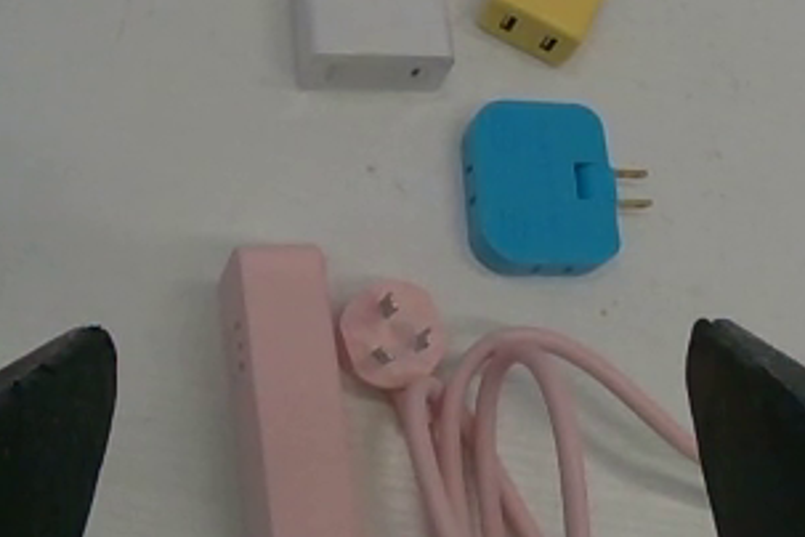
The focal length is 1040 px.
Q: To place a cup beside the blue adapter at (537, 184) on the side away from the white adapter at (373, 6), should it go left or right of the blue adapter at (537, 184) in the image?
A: Right
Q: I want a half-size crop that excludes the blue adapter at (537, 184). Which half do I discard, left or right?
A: Right
